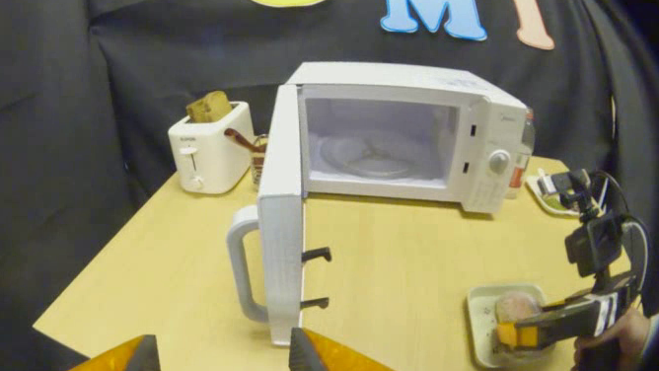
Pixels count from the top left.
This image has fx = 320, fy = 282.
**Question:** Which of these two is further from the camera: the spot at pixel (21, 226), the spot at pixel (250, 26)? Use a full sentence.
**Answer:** In terms of distance to the camera, between the spot at pixel (21, 226) and the spot at pixel (250, 26) the larger belongs to the spot at pixel (250, 26).

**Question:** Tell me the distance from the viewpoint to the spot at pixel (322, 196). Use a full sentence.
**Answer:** In this image, the depth of the spot at pixel (322, 196) is roughly 671 mm.

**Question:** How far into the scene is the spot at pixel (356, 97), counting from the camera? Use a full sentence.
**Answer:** The spot at pixel (356, 97) appears at a camera distance of 517 mm.

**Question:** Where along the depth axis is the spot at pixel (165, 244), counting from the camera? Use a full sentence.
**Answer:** The estimated depth of the spot at pixel (165, 244) from the camera is 497 mm.

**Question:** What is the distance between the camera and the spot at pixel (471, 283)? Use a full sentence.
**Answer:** From the viewpoint of this photo, the spot at pixel (471, 283) is 470 mm away.

